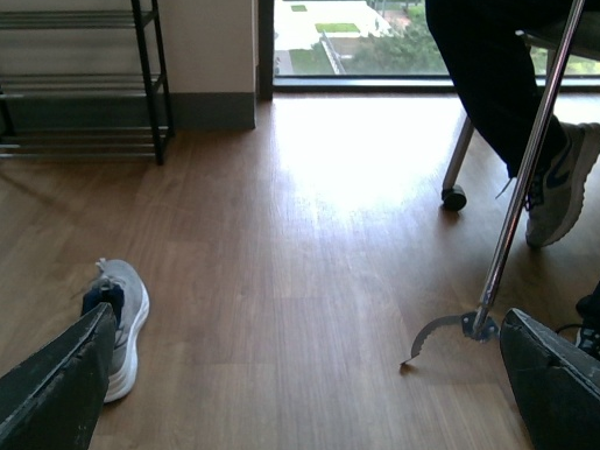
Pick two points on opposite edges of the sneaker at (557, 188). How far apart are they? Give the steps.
Actual size ~ 25.5 cm
Endpoints: (539, 246), (579, 124)
Apparent size = sqrt((579 - 539)**2 + (246 - 124)**2) = 128 px
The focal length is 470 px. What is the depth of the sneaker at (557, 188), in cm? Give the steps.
Distance from the camera = focal length * actual size / apparent size = 470 * 25.5 / 128 = 93.6 cm
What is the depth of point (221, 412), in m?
0.656
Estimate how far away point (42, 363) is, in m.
0.078
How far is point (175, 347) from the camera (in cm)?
74.7
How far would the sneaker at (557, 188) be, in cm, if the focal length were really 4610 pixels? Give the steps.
Distance from the camera = focal length * actual size / apparent size = 4610 * 25.5 / 128 = 918.4 cm
